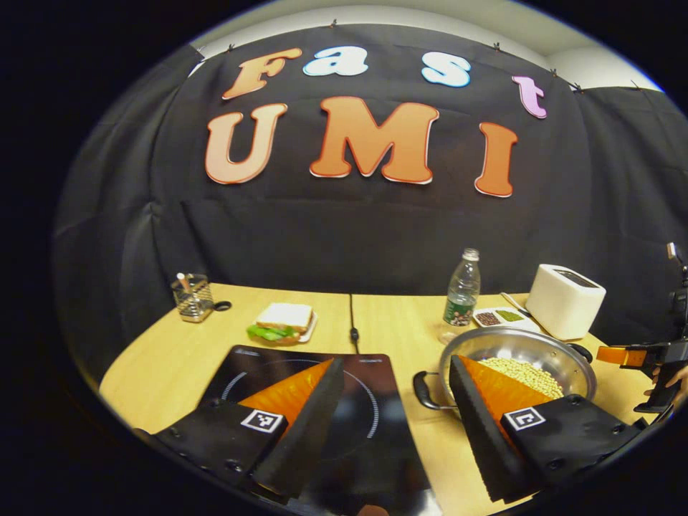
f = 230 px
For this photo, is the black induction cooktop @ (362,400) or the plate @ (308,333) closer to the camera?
the black induction cooktop
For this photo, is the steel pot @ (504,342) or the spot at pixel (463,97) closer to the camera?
the steel pot @ (504,342)
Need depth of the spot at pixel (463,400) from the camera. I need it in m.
0.088 meters
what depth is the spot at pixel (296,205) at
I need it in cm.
65.6 centimeters
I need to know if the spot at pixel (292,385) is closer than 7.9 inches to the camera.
yes
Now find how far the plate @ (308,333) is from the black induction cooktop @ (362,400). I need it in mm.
240 millimeters
